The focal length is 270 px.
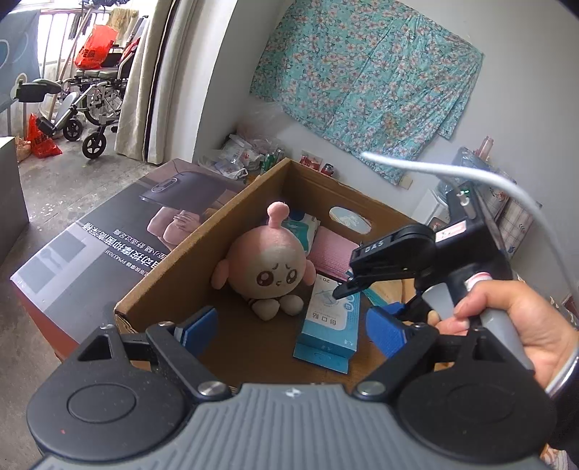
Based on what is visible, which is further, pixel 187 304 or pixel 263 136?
pixel 263 136

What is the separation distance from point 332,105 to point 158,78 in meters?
1.103

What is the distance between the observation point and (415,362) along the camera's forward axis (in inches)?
2.78

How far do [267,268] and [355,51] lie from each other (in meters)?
1.723

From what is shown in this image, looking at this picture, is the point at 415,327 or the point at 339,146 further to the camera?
the point at 339,146

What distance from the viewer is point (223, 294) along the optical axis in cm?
31.8

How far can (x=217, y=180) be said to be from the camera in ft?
2.154

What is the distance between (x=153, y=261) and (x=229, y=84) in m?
1.399

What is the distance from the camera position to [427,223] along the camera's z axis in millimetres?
1602

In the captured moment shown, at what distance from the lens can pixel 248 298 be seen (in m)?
0.314

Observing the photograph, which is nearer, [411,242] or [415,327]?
[415,327]

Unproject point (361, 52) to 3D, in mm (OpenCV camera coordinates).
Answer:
(432, -1234, 1369)

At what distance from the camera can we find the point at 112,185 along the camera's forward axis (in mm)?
1159

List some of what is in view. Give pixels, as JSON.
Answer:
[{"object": "overexposed balcony doorway", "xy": [65, 72]}]

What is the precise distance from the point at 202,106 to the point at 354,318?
1377 millimetres

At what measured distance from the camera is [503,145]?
4.453ft

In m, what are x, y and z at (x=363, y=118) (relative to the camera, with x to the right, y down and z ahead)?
(0.463, -0.839, 1.606)

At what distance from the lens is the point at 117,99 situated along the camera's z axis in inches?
49.13
